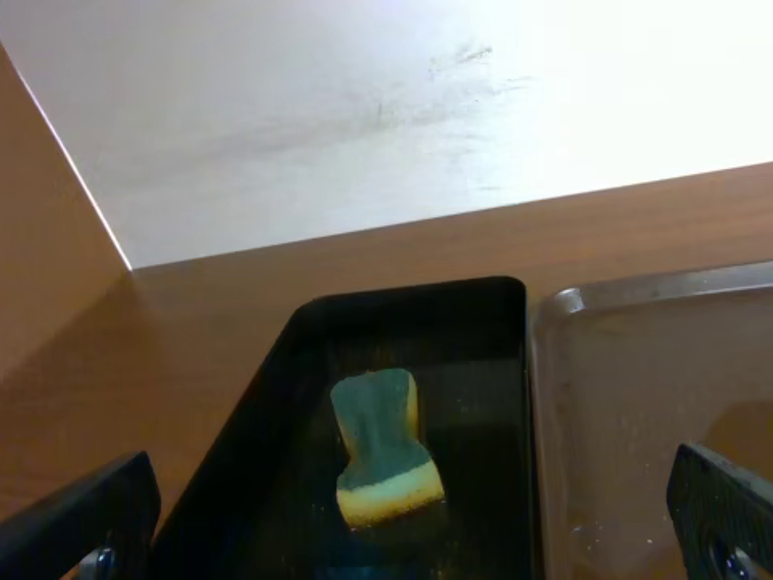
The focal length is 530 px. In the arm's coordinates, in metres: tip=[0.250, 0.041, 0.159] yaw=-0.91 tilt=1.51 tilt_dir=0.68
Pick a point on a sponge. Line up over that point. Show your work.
Sponge: at (388, 482)
Going straight down, the gripper lands: below the image
Error right in the image ≈ -0.052 m
Error up in the image ≈ 0.132 m
Image right, in the arm's axes = (cos(yaw), sin(yaw)) = (cos(-0.91), sin(-0.91)) = (0.614, -0.790)
Image up, in the arm's axes = (-sin(yaw), cos(yaw)) = (0.790, 0.614)
Move = error right × image right + error up × image up = -0.052 × (0.614, -0.790) + 0.132 × (0.790, 0.614) = (0.072, 0.122) m
New position = tip + move = (0.250, 0.041) + (0.072, 0.122) = (0.322, 0.163) m
Length of the move = √(0.072² + 0.122²) = 0.142 m
Lined up to begin with (within 0.02 m)? 0.142 ≥ 0.02, so no
